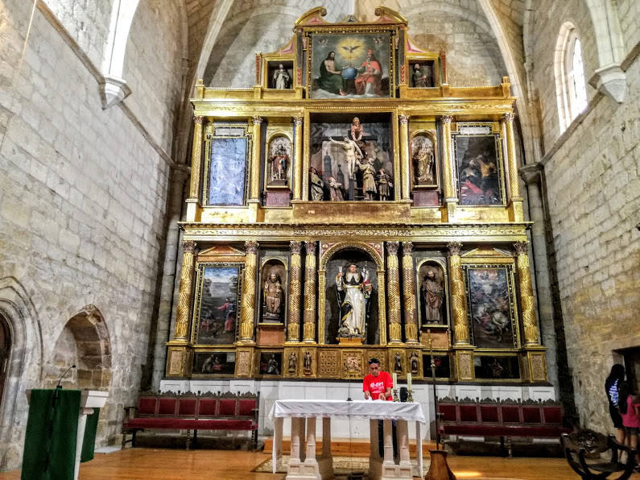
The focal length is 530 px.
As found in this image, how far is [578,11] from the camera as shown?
37.8ft

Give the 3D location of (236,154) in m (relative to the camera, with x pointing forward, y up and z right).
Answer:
(14.04, 2.27, -2.22)

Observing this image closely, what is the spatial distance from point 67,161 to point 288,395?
656 cm

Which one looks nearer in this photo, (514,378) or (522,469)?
(522,469)

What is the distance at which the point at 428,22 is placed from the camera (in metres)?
16.3

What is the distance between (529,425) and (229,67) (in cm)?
1261

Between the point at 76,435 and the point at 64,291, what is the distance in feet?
14.0

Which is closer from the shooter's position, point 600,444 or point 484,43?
point 600,444

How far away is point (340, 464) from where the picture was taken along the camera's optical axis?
847cm

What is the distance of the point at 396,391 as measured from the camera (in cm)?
733

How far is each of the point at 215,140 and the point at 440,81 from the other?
624 cm

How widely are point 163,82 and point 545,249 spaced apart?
10.8 m

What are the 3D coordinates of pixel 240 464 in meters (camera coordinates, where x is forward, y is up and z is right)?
(8.12, -3.44, -1.22)

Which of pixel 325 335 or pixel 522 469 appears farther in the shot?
pixel 325 335

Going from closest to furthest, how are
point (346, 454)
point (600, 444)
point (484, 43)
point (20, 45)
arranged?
point (600, 444), point (20, 45), point (346, 454), point (484, 43)

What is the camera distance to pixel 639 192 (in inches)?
349

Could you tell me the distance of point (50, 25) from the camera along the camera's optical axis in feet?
28.2

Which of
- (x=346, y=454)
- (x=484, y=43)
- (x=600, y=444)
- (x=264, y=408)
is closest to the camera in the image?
(x=600, y=444)

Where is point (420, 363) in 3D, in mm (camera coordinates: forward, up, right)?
(11906, -2779, 2263)

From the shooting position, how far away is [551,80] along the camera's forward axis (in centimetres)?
1341

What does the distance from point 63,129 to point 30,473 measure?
5816 mm

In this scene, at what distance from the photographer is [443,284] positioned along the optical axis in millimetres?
12992

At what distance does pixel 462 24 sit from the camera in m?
16.1
